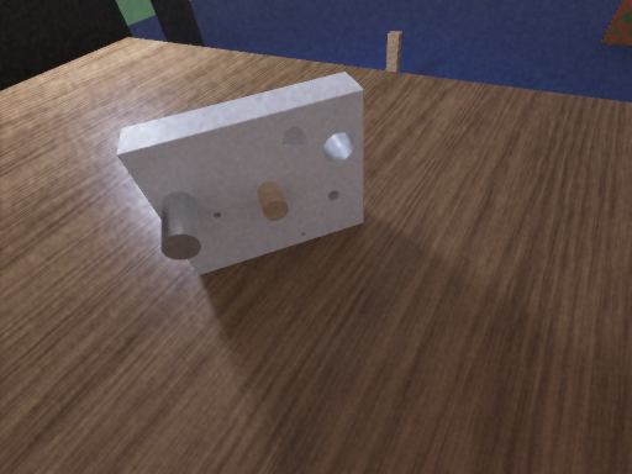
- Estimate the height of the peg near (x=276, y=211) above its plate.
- 2.3 centimetres
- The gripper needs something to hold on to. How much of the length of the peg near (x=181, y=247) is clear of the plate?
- 4.3 centimetres
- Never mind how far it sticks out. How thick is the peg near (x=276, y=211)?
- 1.8 centimetres
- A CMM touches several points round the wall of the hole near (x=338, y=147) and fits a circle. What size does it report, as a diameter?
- 2.4 centimetres
